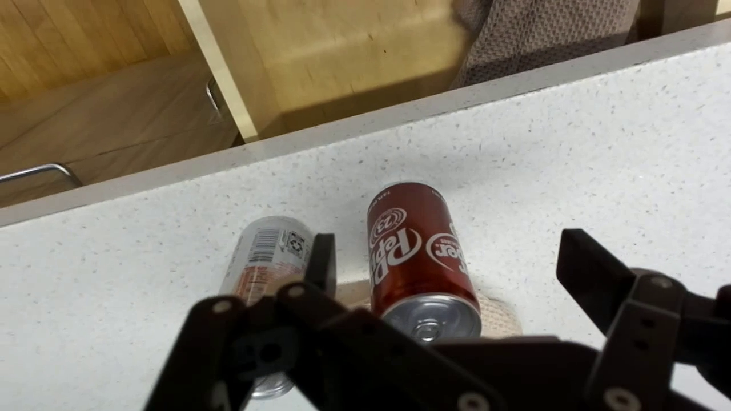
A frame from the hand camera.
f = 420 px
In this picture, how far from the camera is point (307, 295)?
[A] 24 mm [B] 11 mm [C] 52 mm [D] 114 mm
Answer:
D
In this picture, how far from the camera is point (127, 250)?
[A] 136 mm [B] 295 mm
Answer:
B
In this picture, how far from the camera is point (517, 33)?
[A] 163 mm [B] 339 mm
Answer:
B
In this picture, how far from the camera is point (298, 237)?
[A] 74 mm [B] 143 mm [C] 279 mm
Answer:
C
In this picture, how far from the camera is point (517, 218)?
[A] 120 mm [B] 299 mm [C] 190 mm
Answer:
B
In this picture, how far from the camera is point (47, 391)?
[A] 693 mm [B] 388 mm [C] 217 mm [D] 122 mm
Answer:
B
